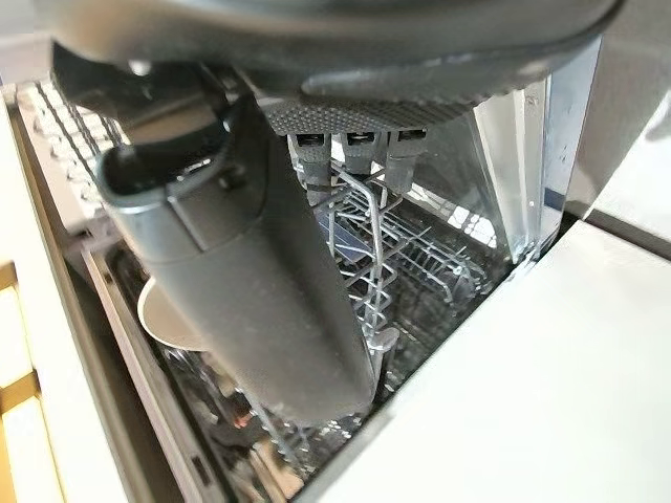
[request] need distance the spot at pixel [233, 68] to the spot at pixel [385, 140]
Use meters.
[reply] 0.106 m
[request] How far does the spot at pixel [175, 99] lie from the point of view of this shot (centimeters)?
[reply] 5.1 cm
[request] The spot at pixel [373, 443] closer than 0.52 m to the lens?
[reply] yes
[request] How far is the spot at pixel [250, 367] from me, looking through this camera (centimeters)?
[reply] 7.8 cm
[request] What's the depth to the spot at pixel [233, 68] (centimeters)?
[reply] 5.1 cm
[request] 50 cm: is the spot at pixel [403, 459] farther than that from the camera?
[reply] no
